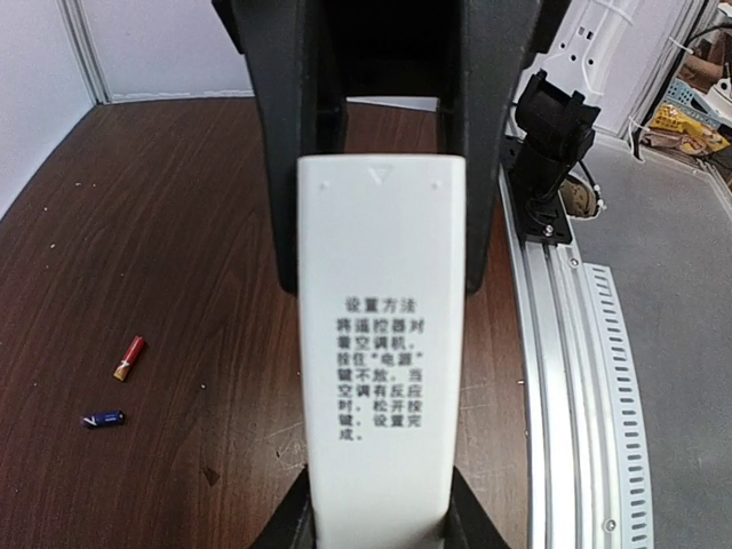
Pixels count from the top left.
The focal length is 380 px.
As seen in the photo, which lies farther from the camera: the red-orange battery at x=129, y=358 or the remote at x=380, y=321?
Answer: The red-orange battery.
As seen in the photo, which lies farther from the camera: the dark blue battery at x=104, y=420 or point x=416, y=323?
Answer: The dark blue battery at x=104, y=420.
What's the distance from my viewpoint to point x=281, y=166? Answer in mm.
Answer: About 69 millimeters.
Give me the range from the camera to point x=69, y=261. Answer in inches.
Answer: About 14 inches.
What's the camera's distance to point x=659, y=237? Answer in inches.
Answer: About 17 inches.
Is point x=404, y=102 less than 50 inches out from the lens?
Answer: Yes.
